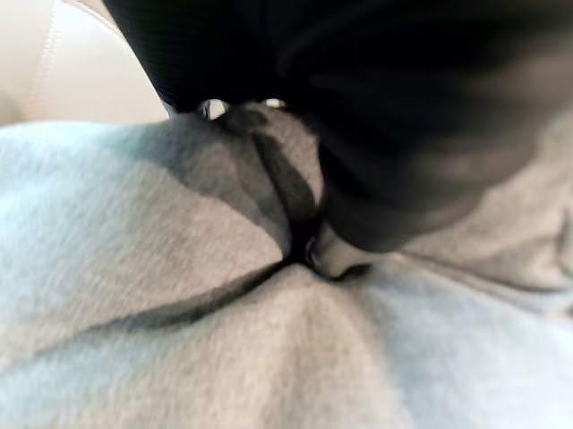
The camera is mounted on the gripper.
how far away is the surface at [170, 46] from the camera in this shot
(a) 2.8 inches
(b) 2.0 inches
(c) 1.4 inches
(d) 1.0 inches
(a) 2.8 inches
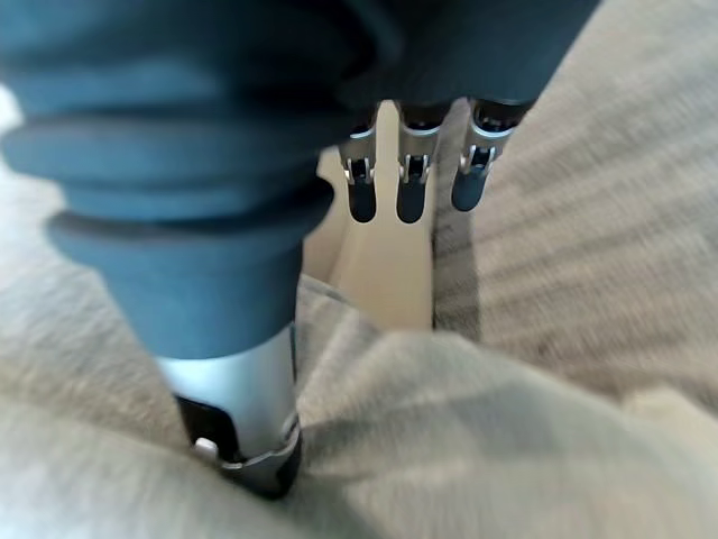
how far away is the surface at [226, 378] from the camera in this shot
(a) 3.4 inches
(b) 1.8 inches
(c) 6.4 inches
(a) 3.4 inches
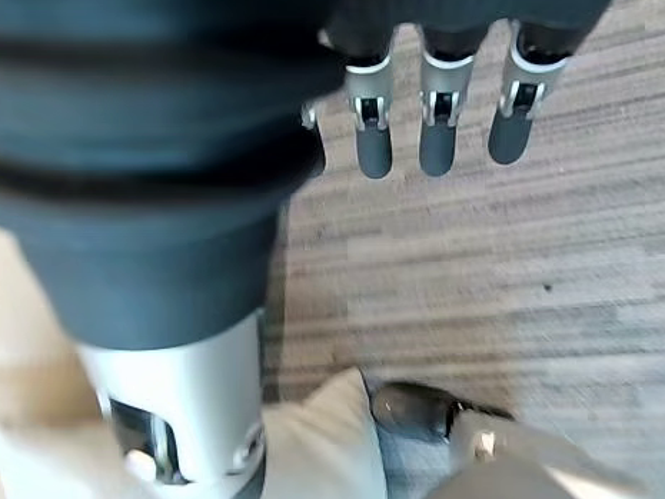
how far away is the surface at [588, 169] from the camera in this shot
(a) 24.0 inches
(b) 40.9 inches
(a) 24.0 inches
